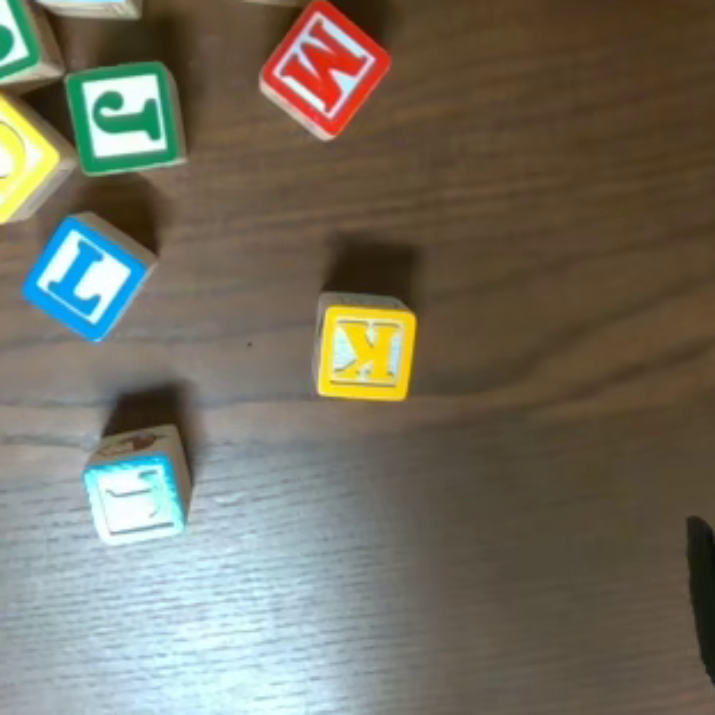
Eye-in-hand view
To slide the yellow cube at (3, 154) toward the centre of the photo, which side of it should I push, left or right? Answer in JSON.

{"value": "left"}

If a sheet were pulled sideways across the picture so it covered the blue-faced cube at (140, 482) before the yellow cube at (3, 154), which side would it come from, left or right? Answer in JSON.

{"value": "right"}

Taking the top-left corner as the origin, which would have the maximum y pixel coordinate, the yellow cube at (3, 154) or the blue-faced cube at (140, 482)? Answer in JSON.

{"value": "the blue-faced cube"}

